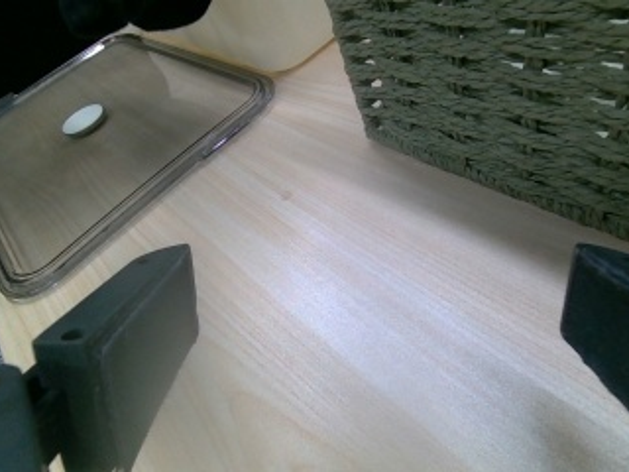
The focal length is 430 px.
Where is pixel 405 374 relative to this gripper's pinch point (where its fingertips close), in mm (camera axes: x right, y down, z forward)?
(15, 40, 30)

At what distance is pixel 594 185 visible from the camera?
0.135 m

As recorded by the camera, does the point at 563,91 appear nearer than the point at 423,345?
Yes

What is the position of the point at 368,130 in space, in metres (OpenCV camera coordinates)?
(0.028, -0.053, 0.215)

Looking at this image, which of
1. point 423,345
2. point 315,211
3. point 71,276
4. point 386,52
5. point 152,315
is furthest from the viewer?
point 71,276

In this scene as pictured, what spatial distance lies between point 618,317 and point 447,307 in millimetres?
76

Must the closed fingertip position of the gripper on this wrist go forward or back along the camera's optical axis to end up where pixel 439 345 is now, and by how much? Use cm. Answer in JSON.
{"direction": "forward", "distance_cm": 3.2}

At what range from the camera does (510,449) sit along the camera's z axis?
11.8 centimetres

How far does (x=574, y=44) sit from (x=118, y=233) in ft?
0.763

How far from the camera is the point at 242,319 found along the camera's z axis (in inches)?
7.08

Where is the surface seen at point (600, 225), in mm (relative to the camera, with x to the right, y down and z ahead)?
(101, -4, 144)

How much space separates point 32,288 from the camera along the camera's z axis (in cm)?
23.8

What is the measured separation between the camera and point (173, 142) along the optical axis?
29.0 centimetres

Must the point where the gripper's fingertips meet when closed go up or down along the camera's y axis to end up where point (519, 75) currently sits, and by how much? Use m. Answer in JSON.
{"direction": "up", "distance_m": 0.056}

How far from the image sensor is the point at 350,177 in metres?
0.210

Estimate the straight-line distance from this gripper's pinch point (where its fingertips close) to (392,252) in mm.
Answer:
64

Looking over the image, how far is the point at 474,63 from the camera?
139 mm

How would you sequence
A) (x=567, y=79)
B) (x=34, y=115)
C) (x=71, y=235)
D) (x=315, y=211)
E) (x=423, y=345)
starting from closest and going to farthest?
1. (x=567, y=79)
2. (x=423, y=345)
3. (x=315, y=211)
4. (x=71, y=235)
5. (x=34, y=115)

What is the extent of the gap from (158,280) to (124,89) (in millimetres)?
352

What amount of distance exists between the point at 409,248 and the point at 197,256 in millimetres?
105

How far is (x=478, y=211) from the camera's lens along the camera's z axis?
0.170 m

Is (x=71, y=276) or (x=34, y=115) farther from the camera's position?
(x=34, y=115)

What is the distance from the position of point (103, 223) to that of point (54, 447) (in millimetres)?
216

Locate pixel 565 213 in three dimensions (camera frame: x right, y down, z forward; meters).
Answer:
(0.093, -0.008, 0.152)

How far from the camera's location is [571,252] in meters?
0.145

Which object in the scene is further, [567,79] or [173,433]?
[173,433]

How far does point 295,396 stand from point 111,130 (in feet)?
0.891
